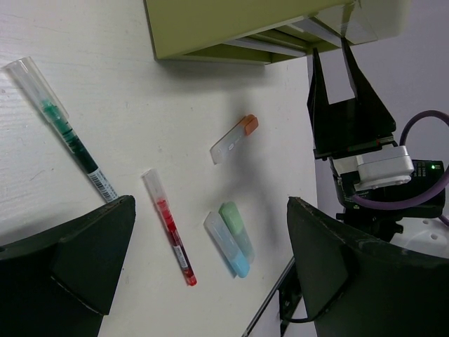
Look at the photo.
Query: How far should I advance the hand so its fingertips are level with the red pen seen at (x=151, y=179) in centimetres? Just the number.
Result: 7.4
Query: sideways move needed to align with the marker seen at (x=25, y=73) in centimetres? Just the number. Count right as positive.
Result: -11.3
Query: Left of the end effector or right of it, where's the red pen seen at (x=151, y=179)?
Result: left
